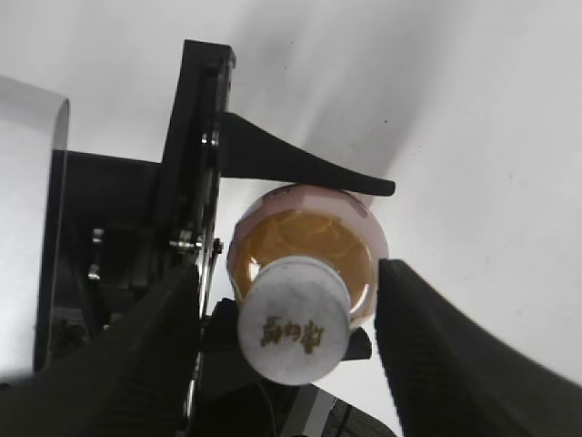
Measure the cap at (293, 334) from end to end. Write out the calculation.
True size ≈ 3.4 cm
Endpoints: (293, 256), (293, 384)
Size in the image = 384 - 256 = 128 px
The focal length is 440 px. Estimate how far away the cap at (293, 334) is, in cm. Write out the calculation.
Depth = focal length · true size / size in the image = 440 · 3.4 / 128 = 11.7 cm
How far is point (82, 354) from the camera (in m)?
0.08
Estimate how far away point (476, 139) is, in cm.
31.2
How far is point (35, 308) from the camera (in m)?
0.10
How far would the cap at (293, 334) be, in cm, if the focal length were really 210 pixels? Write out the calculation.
Depth = focal length · true size / size in the image = 210 · 3.4 / 128 = 5.6 cm
